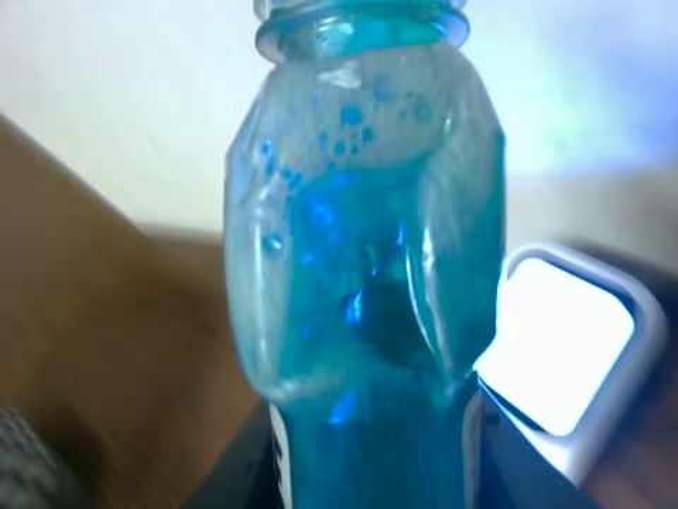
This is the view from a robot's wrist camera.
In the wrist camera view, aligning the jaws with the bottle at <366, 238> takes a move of 0.1 inches to the right and 1.8 inches up.
